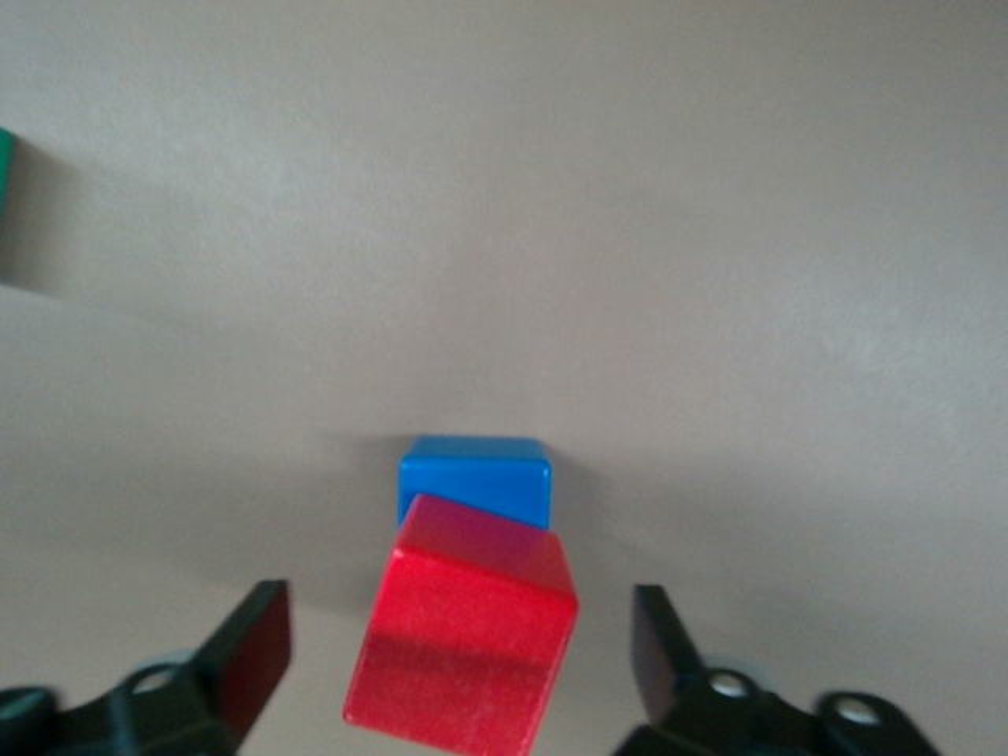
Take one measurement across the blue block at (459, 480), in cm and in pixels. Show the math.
Physical size ≈ 5.1 cm
Opposite edges: (397, 480), (551, 482)
Size in pixels = sqrt((551 - 397)^2 + (482 - 480)^2) = 154 px
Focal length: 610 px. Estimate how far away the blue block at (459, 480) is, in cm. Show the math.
Distance = focal length * physical size / size in pixels = 610 * 5.1 / 154 = 20.2 cm
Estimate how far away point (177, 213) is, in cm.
23.5
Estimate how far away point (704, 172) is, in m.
0.240
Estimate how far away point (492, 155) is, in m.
0.237
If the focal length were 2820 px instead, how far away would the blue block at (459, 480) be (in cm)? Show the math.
Distance = focal length * physical size / size in pixels = 2820 * 5.1 / 154 = 93.4 cm
